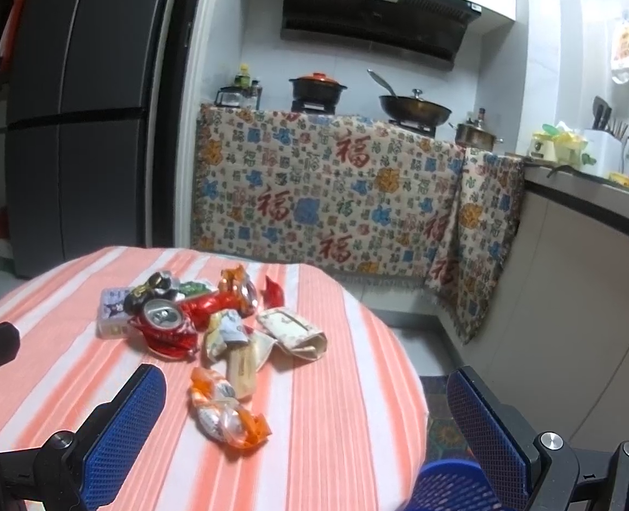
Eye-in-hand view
The camera sees point (457, 338) at a depth of 108.0cm.
The camera sees point (536, 327) at a depth of 69.5cm.
The camera sees point (70, 214) at a depth of 108.3cm.
The camera sees point (335, 218) at a depth of 114.9cm.
The camera sees point (452, 59) at a depth of 135.9cm.
The camera sees point (193, 87) at a depth of 94.9cm.
The camera's distance to point (130, 366) comes out to 34.1cm.
The distance separating point (70, 214) and point (193, 87) is roughly 71.0cm.
